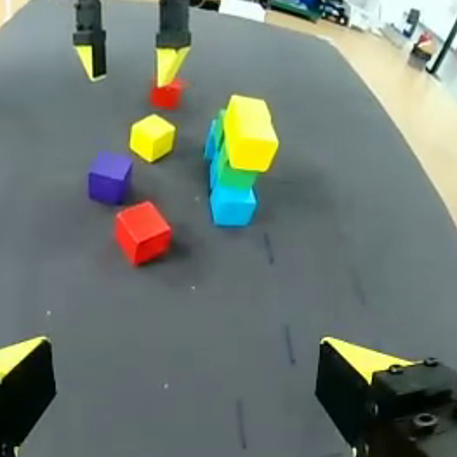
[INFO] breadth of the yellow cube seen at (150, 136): 4 centimetres.
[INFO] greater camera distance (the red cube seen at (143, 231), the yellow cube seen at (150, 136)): The yellow cube.
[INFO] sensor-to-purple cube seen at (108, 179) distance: 29 centimetres.
